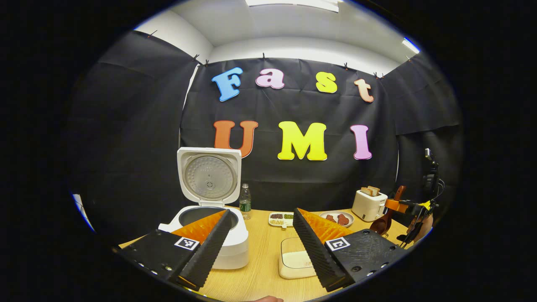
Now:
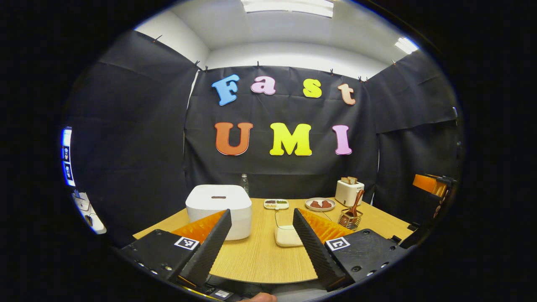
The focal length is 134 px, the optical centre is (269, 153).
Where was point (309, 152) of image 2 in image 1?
[324, 157]
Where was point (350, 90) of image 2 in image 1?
[367, 86]
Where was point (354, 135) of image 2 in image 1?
[374, 137]
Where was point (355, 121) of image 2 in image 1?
[375, 120]
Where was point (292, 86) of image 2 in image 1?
[303, 79]
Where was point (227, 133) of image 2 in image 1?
[228, 133]
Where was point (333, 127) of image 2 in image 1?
[351, 127]
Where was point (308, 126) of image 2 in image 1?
[323, 126]
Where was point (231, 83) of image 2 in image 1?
[234, 76]
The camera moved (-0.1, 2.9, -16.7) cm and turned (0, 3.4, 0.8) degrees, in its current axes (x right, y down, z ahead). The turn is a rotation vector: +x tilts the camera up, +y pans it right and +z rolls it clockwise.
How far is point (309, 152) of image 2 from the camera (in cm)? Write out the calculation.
Same point in image 1: (324, 157)
Lens distortion: small
Corrected for the turn = (324, 157) rotated by (0, -3.4, -0.8) degrees = (315, 156)
Parallax in x = 315 - 309 = 6 px, too small to triangulate
Estimated depth ≈ 104.1 cm
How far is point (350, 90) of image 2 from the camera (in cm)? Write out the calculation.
Same point in image 1: (367, 86)
Lens distortion: too large to triangulate
Estimated depth ≈ 102.5 cm
